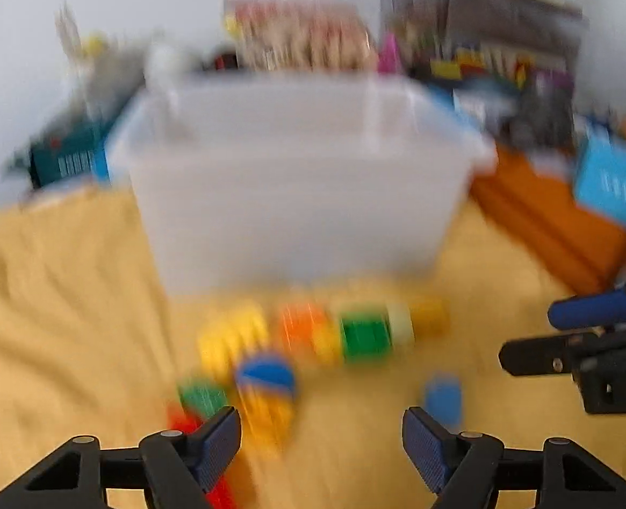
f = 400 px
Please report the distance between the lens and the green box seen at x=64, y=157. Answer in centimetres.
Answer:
48.9 centimetres or so.
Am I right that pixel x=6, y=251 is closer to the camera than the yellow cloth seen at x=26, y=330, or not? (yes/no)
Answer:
No.
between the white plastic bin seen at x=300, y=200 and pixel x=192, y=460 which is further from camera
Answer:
The white plastic bin seen at x=300, y=200.
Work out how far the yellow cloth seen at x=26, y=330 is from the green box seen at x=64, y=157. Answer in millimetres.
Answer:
Just about 320 millimetres.
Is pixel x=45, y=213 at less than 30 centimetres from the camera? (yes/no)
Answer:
No.
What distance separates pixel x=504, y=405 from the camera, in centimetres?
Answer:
It's about 23.8 centimetres away.
